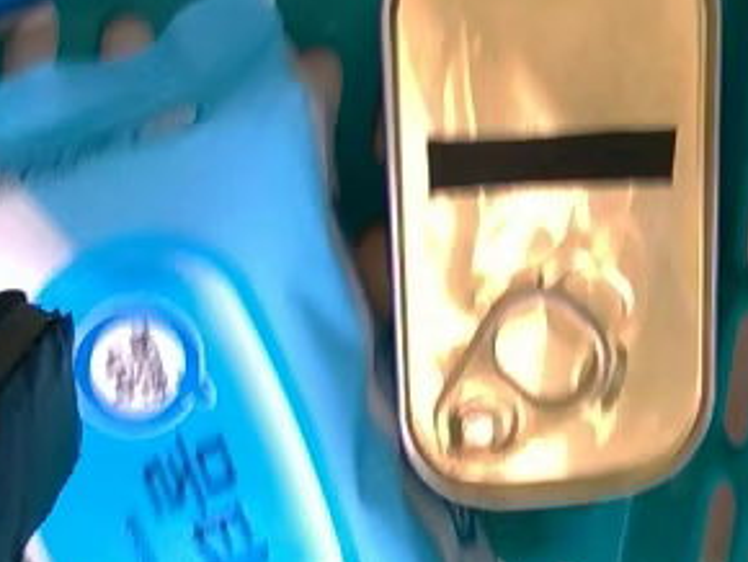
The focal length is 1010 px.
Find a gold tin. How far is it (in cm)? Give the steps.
Position in the image: (548, 27)
Edges: (393, 204), (715, 204)
Span in pixels = 715 - 393 = 322 px
Actual span ≈ 5.6 cm
Distance from the camera = focal length × actual span / span in pixels = 1010 × 5.6 / 322 = 17.6 cm
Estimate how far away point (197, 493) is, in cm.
15.7
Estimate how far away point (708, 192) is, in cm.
17.5
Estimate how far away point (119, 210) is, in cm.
15.8
